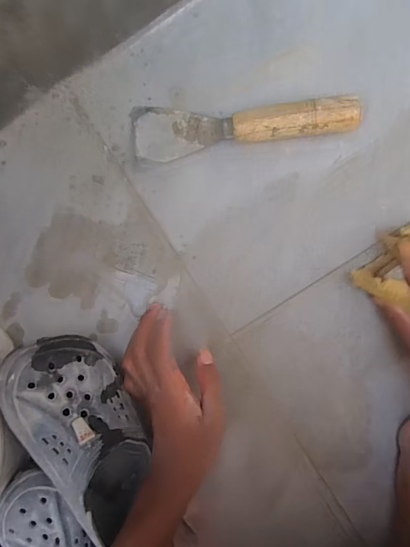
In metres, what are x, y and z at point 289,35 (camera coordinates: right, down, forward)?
(0.086, -0.241, 0.408)

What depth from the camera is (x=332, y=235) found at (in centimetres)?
42.0

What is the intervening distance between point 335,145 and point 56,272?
32.4 centimetres

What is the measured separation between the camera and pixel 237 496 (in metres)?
0.428

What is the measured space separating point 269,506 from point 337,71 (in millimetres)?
460

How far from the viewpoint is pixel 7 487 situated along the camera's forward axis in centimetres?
40.3

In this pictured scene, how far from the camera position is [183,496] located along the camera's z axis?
0.375 m

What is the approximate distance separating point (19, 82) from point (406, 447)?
52.8 centimetres

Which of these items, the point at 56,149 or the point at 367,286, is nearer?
the point at 367,286

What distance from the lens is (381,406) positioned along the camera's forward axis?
426 mm

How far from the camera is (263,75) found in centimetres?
41.4

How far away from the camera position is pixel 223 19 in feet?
1.344

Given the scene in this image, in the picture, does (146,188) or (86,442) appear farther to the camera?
(146,188)

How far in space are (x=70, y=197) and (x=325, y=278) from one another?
0.285 metres

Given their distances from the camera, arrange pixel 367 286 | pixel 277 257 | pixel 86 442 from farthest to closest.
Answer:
pixel 277 257
pixel 367 286
pixel 86 442

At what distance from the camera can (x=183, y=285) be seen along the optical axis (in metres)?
0.431

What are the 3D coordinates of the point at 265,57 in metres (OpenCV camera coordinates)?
(0.062, -0.221, 0.411)

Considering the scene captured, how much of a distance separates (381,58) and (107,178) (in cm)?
30.8

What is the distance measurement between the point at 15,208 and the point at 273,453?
1.255 feet

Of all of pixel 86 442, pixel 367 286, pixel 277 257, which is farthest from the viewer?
pixel 277 257

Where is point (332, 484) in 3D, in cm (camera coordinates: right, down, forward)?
(13.6, 22.4, 42.6)

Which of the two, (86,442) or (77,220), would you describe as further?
(77,220)

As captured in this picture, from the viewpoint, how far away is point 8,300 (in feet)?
1.431
